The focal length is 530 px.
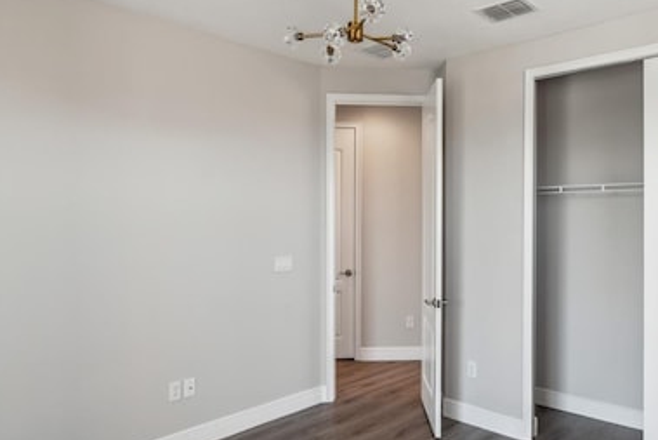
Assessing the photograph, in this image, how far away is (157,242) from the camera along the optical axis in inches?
132

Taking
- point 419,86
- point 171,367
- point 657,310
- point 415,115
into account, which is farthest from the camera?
point 415,115

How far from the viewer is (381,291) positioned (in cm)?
548

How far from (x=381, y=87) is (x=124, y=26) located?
1.88 m

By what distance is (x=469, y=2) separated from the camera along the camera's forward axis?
2.88 m

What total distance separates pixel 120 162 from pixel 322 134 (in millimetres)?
1597

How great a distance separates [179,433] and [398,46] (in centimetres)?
273

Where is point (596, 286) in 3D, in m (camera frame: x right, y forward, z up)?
(1.99, 3.76, -0.49)

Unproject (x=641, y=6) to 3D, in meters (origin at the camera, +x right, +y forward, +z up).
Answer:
(1.76, 2.81, 1.20)

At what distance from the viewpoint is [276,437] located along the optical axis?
3.63 meters

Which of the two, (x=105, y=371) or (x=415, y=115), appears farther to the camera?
(x=415, y=115)

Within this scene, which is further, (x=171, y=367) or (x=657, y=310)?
(x=171, y=367)

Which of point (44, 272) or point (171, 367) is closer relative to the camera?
point (44, 272)

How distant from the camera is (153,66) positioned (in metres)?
3.34

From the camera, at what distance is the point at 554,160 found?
3.96 metres

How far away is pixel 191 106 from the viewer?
11.6ft

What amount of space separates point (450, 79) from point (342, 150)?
5.97ft

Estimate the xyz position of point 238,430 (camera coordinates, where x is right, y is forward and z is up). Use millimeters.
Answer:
(-607, 3739, -1448)

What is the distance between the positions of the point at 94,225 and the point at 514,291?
8.59 feet

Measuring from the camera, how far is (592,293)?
3.78 m

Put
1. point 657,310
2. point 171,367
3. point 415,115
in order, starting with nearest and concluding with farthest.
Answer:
point 657,310, point 171,367, point 415,115

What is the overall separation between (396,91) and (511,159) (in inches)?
46.0

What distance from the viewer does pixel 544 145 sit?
401cm
